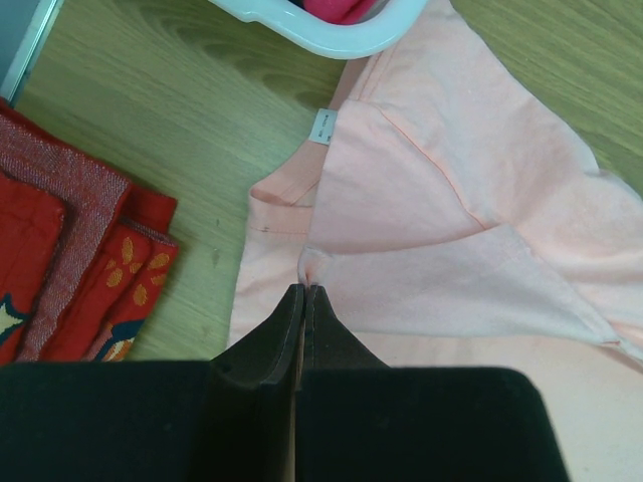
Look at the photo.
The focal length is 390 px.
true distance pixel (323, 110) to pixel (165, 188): 12.6 centimeters.
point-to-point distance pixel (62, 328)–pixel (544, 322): 32.2 centimeters.
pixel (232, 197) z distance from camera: 28.4 centimeters.
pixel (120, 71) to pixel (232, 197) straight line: 11.6 centimeters.
